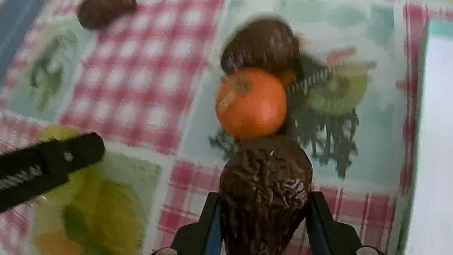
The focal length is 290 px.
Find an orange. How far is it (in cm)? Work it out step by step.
Location: (252, 101)
Edge pixels: (215, 109), (285, 96)
Apparent size = √((285 − 215)² + (109 − 96)²) = 71 px
True size ≈ 3.4 cm
Distance = focal length × true size ÷ apparent size = 290 × 3.4 ÷ 71 = 13.9 cm
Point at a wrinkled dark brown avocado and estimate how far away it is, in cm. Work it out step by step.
Location: (264, 186)
Edge pixels: (221, 198), (306, 211)
Apparent size = √((306 − 221)² + (211 − 198)²) = 86 px
True size ≈ 3.1 cm
Distance = focal length × true size ÷ apparent size = 290 × 3.1 ÷ 86 = 10.5 cm
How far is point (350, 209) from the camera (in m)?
0.13
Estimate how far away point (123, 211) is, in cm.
15.7
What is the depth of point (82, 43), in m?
0.23
